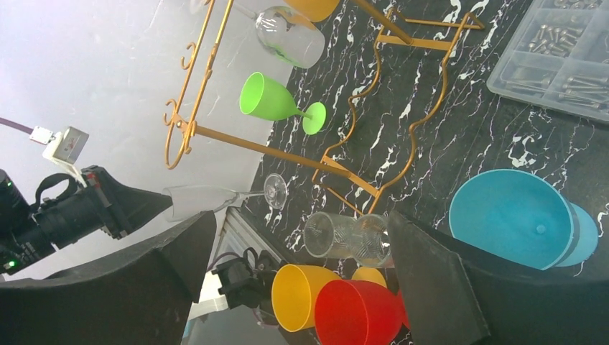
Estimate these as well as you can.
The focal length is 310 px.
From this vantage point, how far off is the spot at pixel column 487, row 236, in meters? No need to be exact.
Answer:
0.29 meters or so.
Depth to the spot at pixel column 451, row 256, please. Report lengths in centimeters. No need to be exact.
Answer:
Close to 8 centimeters.
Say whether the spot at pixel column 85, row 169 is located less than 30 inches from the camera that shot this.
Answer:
yep
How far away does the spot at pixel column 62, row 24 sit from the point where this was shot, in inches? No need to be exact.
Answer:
Around 23 inches.
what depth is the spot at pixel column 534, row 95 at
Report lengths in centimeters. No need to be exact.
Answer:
The depth is 36 centimeters.
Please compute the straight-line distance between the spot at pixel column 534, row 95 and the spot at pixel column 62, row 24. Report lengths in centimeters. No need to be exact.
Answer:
Straight line: 78 centimeters.
